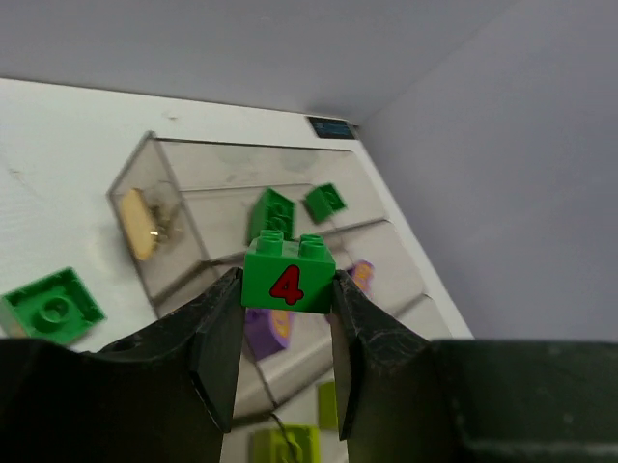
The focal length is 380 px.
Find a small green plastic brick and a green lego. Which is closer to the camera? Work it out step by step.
Small green plastic brick: at (54, 309), depth: about 17.7 cm
Green lego: at (288, 275), depth: about 13.1 cm
Compare the depths: 13.1 < 17.7
Closer: green lego
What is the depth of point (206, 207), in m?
0.295
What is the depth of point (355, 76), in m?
0.461
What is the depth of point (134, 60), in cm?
27.1
